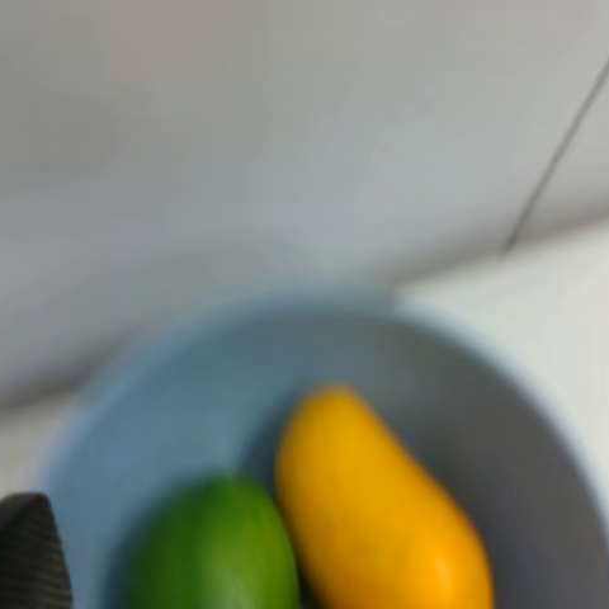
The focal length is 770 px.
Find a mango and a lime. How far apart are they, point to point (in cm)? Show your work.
Mango: at (379, 509), depth ≈ 29.2 cm
Lime: at (216, 552), depth ≈ 26.6 cm
Offset in the image plane ≈ 5.7 cm
Depth offset = 29.2 − 26.6 = 2.6 cm
Total distance = √(offset in the image plane² + depth offset²) = √(5.7² + 2.6²) = 6.3 cm
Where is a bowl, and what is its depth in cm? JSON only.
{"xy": [532, 444], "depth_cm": 32.2}
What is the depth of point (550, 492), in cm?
31.6
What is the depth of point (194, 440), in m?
0.321
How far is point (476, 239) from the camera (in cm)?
44.2
